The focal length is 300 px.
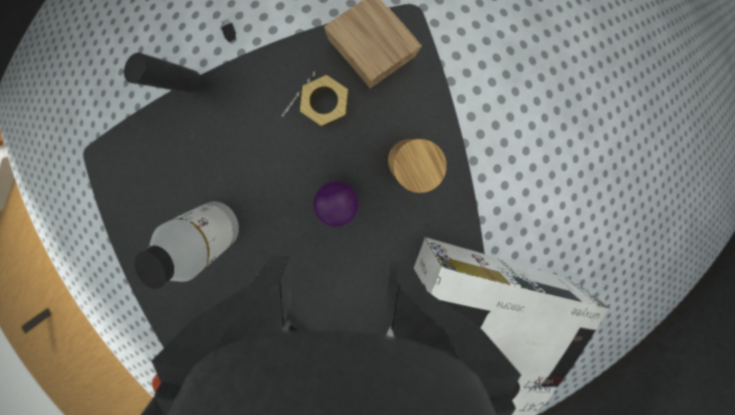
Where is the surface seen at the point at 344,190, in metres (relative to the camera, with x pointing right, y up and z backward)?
(-0.019, 0.014, -0.251)

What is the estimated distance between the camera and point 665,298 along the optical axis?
0.328 m

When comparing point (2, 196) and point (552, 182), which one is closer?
point (552, 182)

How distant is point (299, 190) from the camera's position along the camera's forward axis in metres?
0.282

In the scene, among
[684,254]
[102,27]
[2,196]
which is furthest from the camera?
[2,196]

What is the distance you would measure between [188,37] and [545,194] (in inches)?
16.14

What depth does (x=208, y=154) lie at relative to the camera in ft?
0.893

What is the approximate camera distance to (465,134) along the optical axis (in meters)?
0.273

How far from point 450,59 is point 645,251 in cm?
38.0

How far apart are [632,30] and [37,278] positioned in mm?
3022

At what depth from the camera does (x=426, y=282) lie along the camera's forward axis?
0.248 meters

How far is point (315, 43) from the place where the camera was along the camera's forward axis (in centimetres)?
25.1

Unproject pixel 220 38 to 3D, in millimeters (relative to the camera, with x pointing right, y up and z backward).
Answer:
(-143, 171, -246)

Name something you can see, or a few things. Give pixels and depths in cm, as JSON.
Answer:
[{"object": "bottle", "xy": [187, 245], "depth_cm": 20.0}, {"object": "box", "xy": [515, 313], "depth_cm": 23.7}, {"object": "cylinder", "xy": [417, 164], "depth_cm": 22.6}, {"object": "block", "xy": [372, 39], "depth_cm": 21.8}, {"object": "bolt", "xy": [288, 326], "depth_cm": 30.2}, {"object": "nut", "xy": [317, 89], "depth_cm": 24.7}]

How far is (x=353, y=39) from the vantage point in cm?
21.7

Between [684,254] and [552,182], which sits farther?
[684,254]

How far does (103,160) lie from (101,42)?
0.509 feet

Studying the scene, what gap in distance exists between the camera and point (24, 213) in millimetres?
1117
